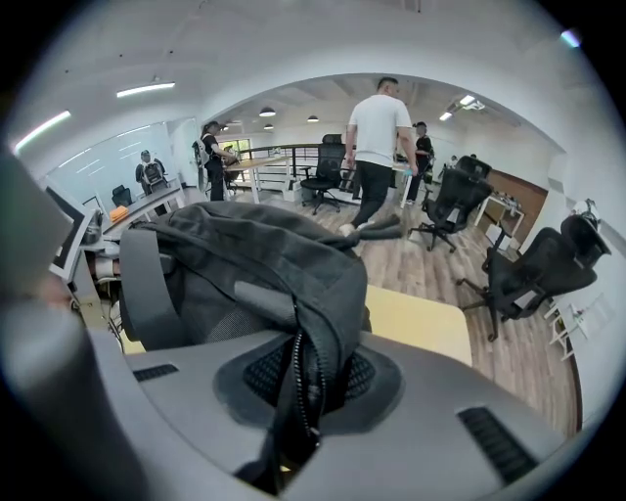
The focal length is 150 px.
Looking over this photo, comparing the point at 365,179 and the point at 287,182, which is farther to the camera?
the point at 287,182

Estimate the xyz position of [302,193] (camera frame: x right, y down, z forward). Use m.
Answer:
(-0.250, -1.143, 2.782)

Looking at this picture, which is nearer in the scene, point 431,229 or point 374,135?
point 374,135

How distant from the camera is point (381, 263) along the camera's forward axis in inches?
55.17

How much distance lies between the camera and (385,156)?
109.8 cm

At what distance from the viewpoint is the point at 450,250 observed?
1.54 metres

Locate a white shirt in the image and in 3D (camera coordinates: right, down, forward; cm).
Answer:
(377, 148), at (54.1, -90.5, 108.3)

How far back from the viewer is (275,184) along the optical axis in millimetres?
3257

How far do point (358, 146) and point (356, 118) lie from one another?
273 millimetres

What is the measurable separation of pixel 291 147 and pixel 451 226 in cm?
296.1

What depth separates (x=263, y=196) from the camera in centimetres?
300.8

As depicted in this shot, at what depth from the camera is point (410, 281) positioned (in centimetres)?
121.6

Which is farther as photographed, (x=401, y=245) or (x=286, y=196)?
(x=286, y=196)

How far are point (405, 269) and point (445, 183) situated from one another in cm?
97.8

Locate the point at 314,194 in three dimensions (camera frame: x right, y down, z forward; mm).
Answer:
(-18, -1086, 2695)

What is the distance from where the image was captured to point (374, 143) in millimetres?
1070

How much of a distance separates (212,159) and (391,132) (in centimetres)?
251.4

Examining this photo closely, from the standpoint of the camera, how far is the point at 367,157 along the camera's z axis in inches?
46.15

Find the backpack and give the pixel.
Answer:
[245,265]
